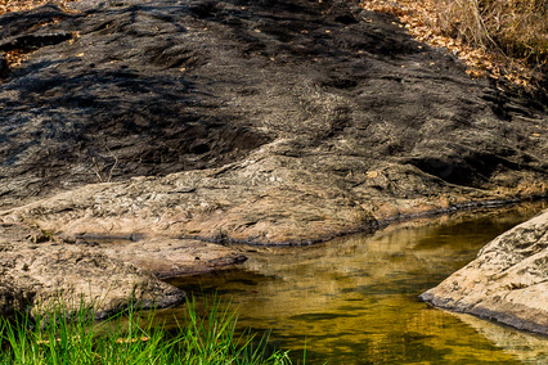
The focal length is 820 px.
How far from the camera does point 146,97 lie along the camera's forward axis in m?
11.9

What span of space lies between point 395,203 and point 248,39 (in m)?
5.10

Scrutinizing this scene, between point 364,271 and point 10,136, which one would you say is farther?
point 10,136

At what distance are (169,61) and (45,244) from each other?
6.76 meters

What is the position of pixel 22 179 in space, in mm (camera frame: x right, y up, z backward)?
(-3126, 34, -10289)

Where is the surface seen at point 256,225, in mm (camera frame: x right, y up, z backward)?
(-186, -468, -8850)

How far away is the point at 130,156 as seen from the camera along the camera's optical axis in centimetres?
1081

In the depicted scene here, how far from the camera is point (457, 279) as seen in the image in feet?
20.0

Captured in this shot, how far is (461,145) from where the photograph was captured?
1159cm

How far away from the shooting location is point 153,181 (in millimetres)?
10168

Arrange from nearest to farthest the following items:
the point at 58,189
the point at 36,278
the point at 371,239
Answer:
1. the point at 36,278
2. the point at 371,239
3. the point at 58,189

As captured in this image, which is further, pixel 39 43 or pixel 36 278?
pixel 39 43

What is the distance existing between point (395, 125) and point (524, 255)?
624 centimetres

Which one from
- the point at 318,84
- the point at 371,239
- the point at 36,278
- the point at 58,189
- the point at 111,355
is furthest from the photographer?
the point at 318,84

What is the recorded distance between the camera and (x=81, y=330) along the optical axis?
12.4 ft

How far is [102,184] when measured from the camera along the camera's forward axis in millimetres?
10119

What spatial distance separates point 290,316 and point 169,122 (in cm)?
612

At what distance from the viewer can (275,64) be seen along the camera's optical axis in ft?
43.5

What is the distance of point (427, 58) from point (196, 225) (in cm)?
699

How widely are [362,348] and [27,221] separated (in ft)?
17.3

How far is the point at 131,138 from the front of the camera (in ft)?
36.4

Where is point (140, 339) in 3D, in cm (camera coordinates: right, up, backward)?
(-63, -75, -388)

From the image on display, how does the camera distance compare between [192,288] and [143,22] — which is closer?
[192,288]
